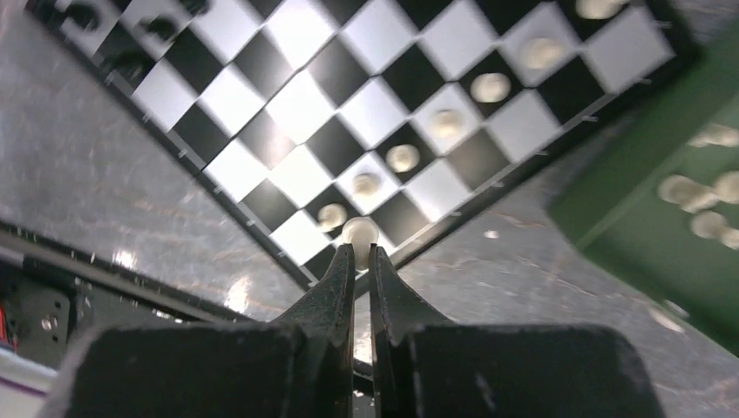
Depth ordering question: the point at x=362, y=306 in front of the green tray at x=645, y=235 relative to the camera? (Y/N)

Y.

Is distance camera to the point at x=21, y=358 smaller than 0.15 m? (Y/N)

N.

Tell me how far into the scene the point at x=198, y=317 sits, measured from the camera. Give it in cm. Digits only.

32.4

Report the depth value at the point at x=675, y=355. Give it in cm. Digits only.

28.4

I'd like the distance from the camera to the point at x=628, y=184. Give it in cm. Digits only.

19.3

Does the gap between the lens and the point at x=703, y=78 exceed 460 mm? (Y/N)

N.

